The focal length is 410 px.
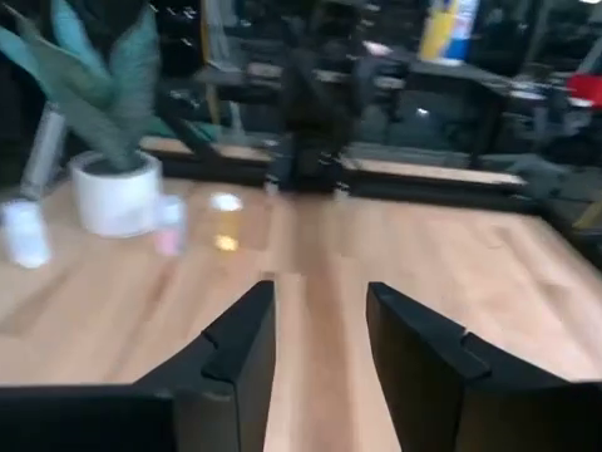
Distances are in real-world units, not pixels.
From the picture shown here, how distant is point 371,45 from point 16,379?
1.473ft

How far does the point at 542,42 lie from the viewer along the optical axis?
120.02 inches

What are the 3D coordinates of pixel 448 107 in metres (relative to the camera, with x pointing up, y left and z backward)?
(0.917, -1.138, -3.162)

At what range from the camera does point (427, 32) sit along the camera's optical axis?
107.2 centimetres

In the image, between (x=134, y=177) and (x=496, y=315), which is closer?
(x=496, y=315)

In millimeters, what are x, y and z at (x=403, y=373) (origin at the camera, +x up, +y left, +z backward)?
(-29, -20, -80)

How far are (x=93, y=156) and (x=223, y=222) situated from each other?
189 mm

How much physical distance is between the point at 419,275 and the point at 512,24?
332.8 centimetres

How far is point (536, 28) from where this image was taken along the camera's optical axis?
3024 millimetres

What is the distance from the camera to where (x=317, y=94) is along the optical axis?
16.76 inches

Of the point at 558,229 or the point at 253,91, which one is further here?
the point at 558,229

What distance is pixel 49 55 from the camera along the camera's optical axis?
355 millimetres

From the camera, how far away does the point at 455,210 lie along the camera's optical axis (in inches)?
24.83

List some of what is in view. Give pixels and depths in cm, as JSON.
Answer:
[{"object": "white pot", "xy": [118, 195], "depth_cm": 44.6}]

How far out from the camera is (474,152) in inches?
109.27

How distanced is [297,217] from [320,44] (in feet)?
0.727

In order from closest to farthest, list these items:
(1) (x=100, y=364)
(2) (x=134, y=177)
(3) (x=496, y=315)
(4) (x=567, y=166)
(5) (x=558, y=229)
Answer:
1. (1) (x=100, y=364)
2. (3) (x=496, y=315)
3. (2) (x=134, y=177)
4. (5) (x=558, y=229)
5. (4) (x=567, y=166)

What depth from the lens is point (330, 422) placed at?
28.6 centimetres
